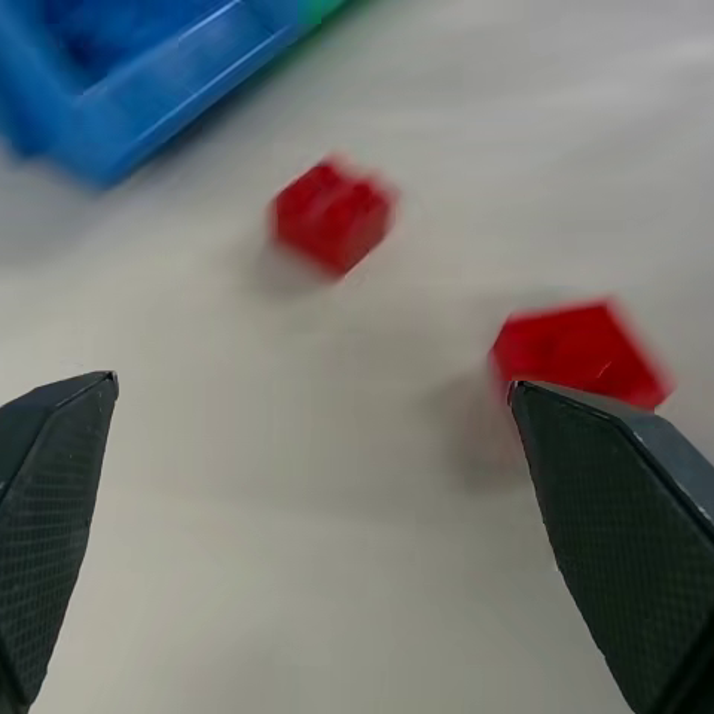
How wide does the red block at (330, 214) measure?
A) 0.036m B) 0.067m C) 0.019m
A

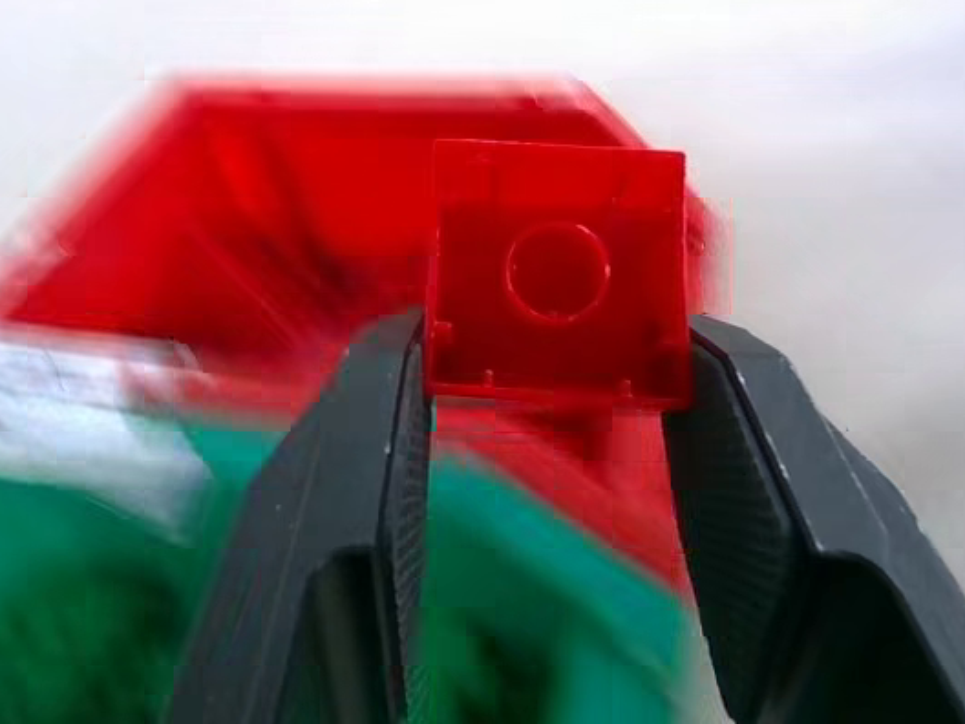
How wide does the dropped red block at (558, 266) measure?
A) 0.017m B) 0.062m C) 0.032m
C

